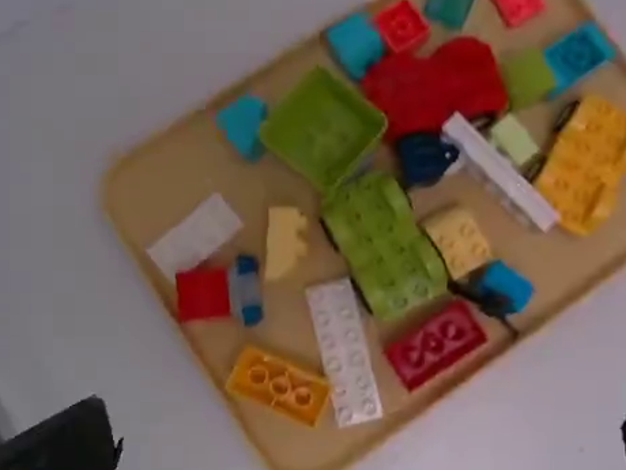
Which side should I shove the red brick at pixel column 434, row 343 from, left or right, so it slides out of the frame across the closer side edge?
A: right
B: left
B
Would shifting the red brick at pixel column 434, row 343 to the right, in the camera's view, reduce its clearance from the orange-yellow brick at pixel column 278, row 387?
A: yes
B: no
B
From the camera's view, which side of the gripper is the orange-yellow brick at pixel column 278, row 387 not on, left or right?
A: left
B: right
B
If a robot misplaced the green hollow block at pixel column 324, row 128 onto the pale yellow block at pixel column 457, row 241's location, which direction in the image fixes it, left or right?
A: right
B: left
B
